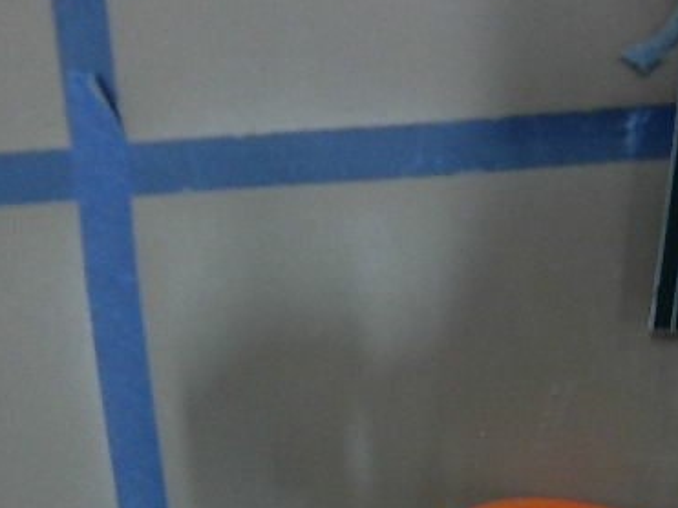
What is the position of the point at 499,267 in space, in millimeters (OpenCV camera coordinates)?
(31, 3, 161)

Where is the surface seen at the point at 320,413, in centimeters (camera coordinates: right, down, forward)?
(-0.4, 3.2, 16.9)

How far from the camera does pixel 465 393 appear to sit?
6.48 inches

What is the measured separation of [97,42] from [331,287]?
0.201 feet

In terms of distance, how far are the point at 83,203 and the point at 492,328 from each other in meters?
0.081

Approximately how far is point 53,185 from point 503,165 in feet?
0.277

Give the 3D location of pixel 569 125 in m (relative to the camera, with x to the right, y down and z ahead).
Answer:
(0.043, -0.024, 0.156)

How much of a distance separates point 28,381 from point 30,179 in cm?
3.9

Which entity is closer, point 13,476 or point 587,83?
point 587,83

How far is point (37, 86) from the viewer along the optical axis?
6.53 inches

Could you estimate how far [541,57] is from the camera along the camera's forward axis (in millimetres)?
155

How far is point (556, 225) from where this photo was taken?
0.520 feet

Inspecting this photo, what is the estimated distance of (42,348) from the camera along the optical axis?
173 mm

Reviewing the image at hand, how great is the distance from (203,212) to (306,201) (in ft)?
0.064

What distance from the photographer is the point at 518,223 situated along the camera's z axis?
0.159 metres

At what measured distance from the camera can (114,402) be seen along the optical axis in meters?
0.173

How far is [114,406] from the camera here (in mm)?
173

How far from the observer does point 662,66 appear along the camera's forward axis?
0.152 metres
